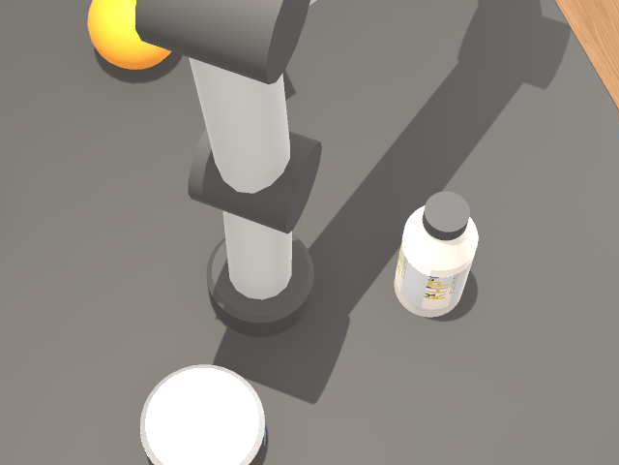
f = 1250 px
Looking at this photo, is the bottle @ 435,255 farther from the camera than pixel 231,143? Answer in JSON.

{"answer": true}

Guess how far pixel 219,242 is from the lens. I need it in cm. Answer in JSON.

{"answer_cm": 90.7}

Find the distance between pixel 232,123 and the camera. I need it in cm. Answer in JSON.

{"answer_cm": 64.4}

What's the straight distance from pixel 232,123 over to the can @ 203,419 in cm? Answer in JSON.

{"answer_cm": 27.3}

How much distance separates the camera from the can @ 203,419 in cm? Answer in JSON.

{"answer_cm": 84.4}

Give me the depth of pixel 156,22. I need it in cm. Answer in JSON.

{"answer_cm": 55.6}

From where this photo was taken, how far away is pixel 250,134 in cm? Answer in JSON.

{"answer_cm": 65.7}

